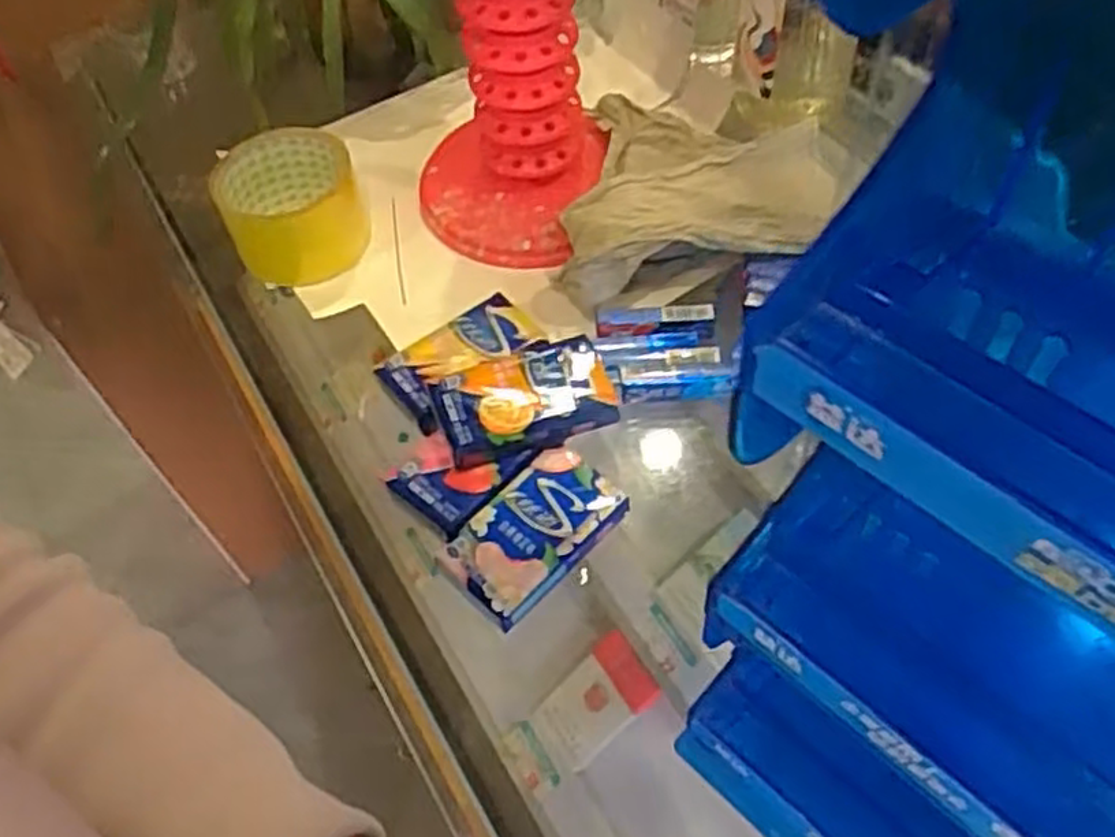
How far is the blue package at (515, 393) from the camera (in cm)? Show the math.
Edges: (440, 429), (608, 372)
Actual span ≈ 9.8 cm
Span in pixels = √((608 − 440)² + (429 − 372)²) = 177 px
Focal length ≈ 910 px
Depth = focal length × actual span / span in pixels = 910 × 9.8 / 177 = 50.4 cm
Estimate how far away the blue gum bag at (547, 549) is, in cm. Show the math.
Edges: (468, 593), (596, 470)
Actual span ≈ 9.2 cm
Span in pixels = √((596 − 468)² + (593 − 470)²) = 178 px
Depth = focal length × actual span / span in pixels = 910 × 9.2 / 178 = 47.0 cm
